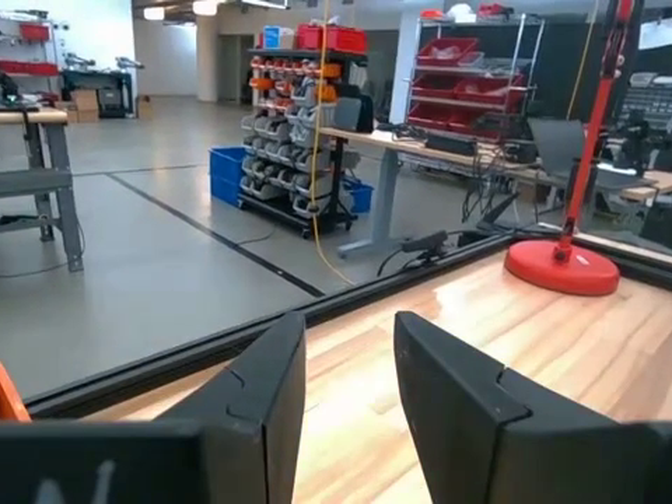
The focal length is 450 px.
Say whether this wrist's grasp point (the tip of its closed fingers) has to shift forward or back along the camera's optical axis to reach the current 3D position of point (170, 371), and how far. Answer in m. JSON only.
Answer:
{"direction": "forward", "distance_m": 0.257}

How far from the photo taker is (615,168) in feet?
6.816

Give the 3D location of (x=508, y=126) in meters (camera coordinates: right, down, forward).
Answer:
(0.906, -0.660, 2.434)

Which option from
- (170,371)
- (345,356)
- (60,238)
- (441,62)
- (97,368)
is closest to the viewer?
(170,371)

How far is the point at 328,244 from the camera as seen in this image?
324.4cm

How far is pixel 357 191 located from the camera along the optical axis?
11.924 ft

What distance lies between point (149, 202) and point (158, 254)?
1.175 metres

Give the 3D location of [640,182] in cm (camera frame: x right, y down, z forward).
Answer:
(119.7, -27.3, 183.9)

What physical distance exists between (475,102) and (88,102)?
465.3 centimetres

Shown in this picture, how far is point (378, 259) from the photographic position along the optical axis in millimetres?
3050

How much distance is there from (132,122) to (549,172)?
5.801 metres

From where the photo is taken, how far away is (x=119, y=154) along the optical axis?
504.4 cm

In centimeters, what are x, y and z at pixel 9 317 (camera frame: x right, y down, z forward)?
(-150.2, 29.9, 198.2)

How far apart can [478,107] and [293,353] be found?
533.1 cm

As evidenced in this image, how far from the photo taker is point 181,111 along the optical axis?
6.239 meters

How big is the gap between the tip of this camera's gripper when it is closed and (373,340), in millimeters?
356

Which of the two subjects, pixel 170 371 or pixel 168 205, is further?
pixel 168 205

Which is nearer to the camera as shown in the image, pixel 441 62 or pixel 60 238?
pixel 60 238

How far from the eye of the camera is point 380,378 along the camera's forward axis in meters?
0.400

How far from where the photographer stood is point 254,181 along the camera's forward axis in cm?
362.5

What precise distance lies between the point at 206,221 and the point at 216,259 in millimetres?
769

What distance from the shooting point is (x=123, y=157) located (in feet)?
16.247

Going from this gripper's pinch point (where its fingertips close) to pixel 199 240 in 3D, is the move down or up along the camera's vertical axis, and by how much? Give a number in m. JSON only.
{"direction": "up", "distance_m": 0.102}

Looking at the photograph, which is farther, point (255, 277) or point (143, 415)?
point (255, 277)

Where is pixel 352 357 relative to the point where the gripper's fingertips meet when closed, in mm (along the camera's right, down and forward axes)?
(10, 79, 317)

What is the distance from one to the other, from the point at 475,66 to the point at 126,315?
4402mm

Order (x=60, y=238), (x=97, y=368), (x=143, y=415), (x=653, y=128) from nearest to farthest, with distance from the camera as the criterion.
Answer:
1. (x=143, y=415)
2. (x=97, y=368)
3. (x=653, y=128)
4. (x=60, y=238)
